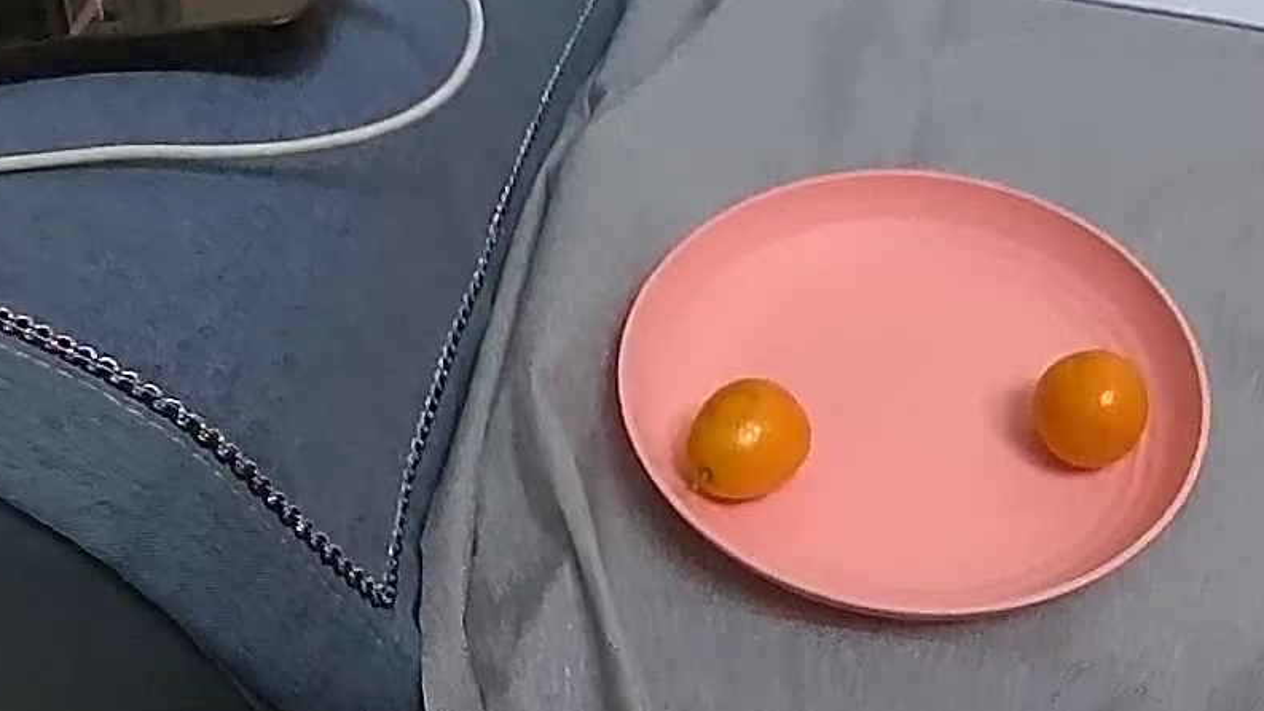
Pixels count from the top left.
**Question:** Looking at the gripper camera image, is the pink plate at pixel (x=914, y=308) narrower than 400 mm? True or false?
**Answer:** true

**Question:** Which side of the image would the pink plate at pixel (x=914, y=308) move toward on its way to the blue cushion at pixel (x=204, y=372), the left or the right?
**Answer:** left

**Question:** Is the pink plate at pixel (x=914, y=308) at a larger or smaller distance from the camera than the blue cushion at pixel (x=204, y=372)? Say farther or closer.
**Answer:** farther

